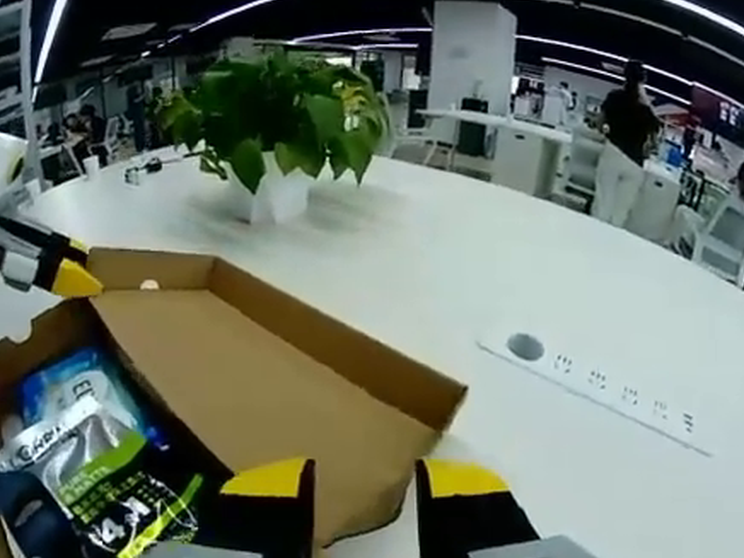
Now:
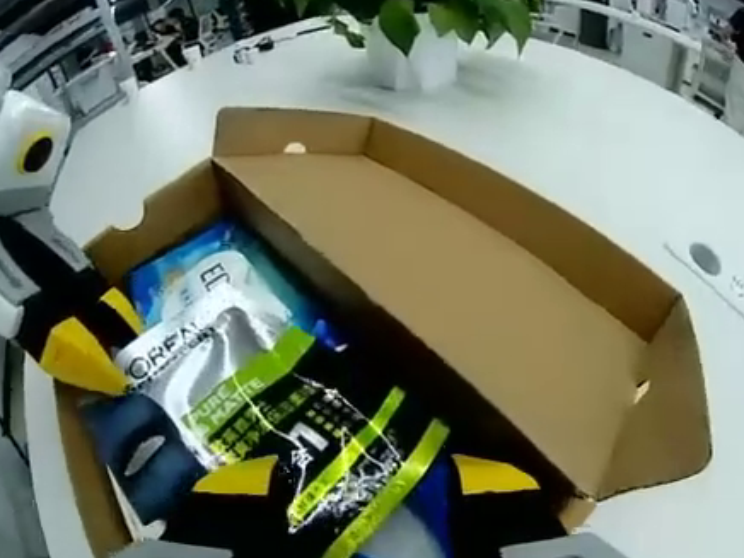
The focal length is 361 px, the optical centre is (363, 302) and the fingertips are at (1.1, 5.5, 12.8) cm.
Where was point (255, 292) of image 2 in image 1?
[110, 405]
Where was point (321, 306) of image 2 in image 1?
[154, 417]
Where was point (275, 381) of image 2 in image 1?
[118, 468]
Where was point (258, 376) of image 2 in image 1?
[107, 464]
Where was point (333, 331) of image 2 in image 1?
[160, 436]
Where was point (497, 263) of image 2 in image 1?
[293, 382]
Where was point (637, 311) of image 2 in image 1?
[424, 406]
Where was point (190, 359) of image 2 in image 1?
[61, 450]
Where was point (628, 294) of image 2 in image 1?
[416, 394]
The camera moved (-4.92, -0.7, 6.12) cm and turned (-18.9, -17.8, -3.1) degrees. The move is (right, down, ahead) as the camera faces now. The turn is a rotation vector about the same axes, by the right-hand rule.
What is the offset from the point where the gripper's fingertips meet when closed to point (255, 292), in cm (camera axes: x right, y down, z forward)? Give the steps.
Match in image 1: (110, 405)
Lens distortion: too large to triangulate
Estimated depth: about 21.3 cm
Right of the camera: about -6.6 cm
Down from the camera: about -0.6 cm
From the fingertips = (right, down, depth) - fingertips = (-6.6, -0.6, 21.3) - (1.1, 5.5, 12.8) = (-7.7, -6.1, 8.5) cm
Is that point where the fingertips would close? no
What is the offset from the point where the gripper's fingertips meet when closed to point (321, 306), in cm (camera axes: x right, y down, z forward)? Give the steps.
Match in image 1: (154, 417)
Lens distortion: too large to triangulate
Estimated depth: about 18.9 cm
Right of the camera = (x - centre x) * depth / focal length = (321 - 363) * 18.9 / 361 = -2.2 cm
Down from the camera = (y - centre y) * depth / focal length = (306 - 302) * 18.9 / 361 = 0.2 cm
From the fingertips = (right, down, depth) - fingertips = (-2.2, 0.2, 18.9) - (1.1, 5.5, 12.8) = (-3.3, -5.3, 6.1) cm
Is that point where the fingertips would close? no
